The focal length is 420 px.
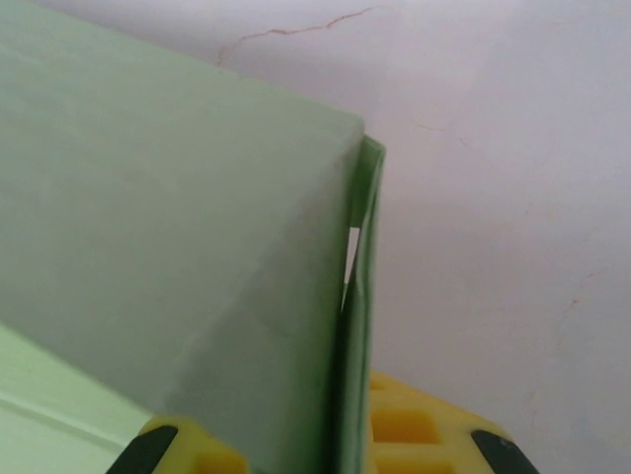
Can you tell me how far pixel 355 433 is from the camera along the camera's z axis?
6.2cm

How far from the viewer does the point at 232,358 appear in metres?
0.130

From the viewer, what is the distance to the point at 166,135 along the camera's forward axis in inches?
6.45

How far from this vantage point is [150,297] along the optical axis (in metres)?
0.136

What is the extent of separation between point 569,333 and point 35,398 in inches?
7.10

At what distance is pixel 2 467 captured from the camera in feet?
0.421

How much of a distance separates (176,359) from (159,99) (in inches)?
4.23

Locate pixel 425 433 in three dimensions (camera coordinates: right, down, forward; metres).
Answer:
(0.017, 0.031, 0.065)

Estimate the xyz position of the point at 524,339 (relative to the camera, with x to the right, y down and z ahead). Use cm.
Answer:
(7.2, 3.5, 14.1)

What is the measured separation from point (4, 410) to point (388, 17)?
0.705 ft

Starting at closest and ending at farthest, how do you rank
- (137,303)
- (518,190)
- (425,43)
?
(137,303), (518,190), (425,43)

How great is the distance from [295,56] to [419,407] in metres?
0.158

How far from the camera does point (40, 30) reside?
0.611ft

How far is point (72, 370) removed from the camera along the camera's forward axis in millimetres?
128

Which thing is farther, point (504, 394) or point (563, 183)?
point (563, 183)

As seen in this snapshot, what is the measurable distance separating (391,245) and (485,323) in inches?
1.65

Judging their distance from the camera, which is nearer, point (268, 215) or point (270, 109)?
point (268, 215)

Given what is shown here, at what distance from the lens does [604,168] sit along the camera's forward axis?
16.4 centimetres

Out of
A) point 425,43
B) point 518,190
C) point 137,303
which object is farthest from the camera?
point 425,43

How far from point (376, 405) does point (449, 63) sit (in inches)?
6.28

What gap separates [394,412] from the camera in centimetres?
7.0

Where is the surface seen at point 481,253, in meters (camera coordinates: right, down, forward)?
(0.061, 0.006, 0.151)

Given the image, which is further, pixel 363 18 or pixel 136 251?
pixel 363 18
